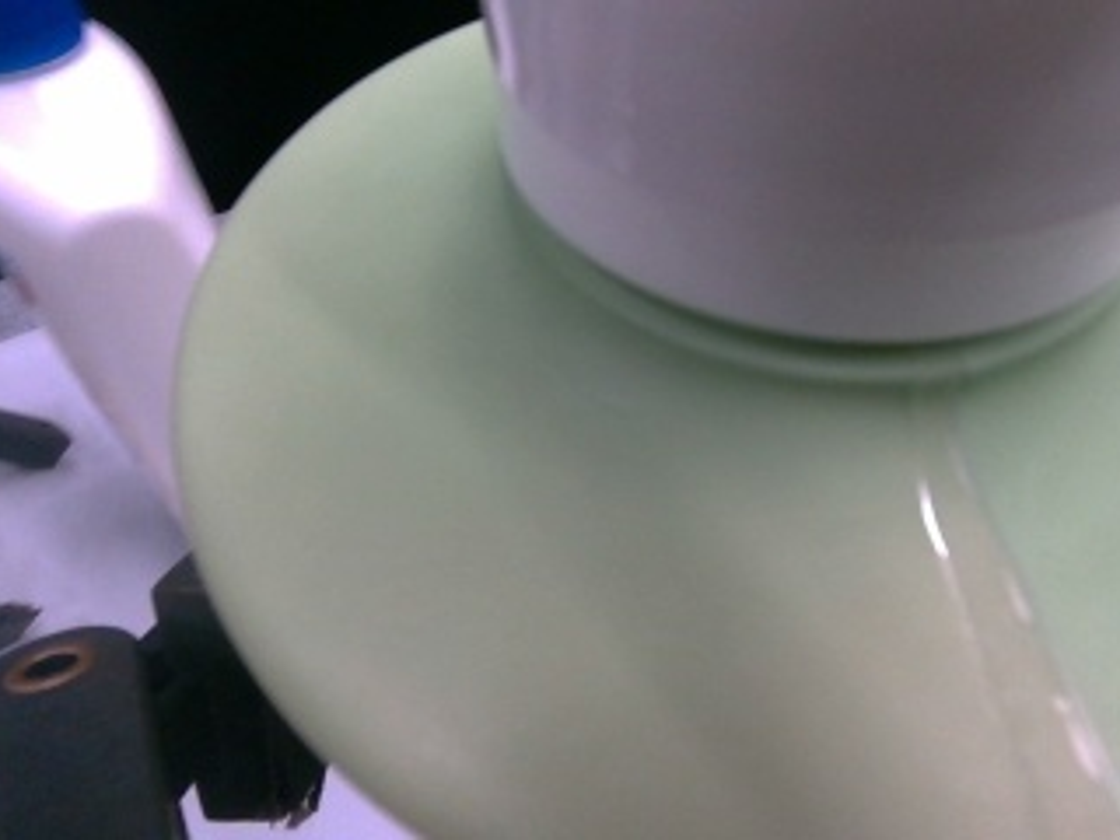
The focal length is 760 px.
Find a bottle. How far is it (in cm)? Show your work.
Position in the image: (50, 148)
Edges: (16, 278), (186, 155)
Size in pixels = √((186 − 16)² + (278 − 155)²) = 210 px
Real size ≈ 4.8 cm
Distance from the camera = focal length × real size / size in pixels = 760 × 4.8 / 210 = 17.4 cm
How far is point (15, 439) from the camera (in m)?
0.32
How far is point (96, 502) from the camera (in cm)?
33.1
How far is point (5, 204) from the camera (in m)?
0.17
